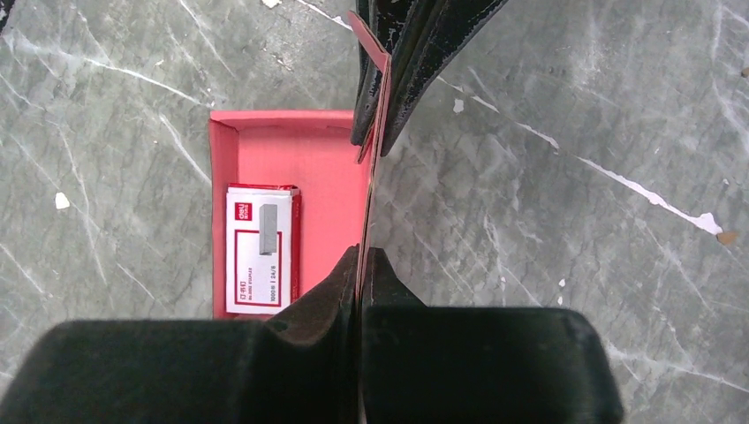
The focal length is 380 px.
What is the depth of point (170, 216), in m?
0.230
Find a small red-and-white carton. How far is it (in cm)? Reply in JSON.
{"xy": [263, 207], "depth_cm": 20.9}
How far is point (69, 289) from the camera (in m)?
0.234
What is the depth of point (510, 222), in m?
0.227
